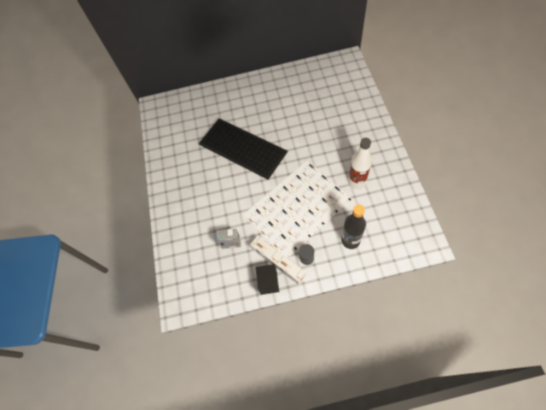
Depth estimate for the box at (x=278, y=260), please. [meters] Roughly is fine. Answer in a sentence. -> The camera is 1.2 m from the box at (x=278, y=260).
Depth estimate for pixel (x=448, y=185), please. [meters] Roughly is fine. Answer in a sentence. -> The camera is 2.1 m from pixel (x=448, y=185).
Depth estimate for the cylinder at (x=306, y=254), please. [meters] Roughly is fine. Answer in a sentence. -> The camera is 1.2 m from the cylinder at (x=306, y=254).
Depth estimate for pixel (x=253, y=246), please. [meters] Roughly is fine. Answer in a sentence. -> The camera is 1.2 m from pixel (x=253, y=246).
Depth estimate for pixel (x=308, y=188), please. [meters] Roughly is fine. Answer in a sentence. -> The camera is 1.3 m from pixel (x=308, y=188).
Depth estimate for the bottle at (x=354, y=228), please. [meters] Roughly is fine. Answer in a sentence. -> The camera is 1.1 m from the bottle at (x=354, y=228).
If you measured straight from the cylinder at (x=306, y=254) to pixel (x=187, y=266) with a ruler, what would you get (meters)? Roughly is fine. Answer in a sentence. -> It's about 0.4 m.
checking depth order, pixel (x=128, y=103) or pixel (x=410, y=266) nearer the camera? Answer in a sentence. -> That would be pixel (x=410, y=266).
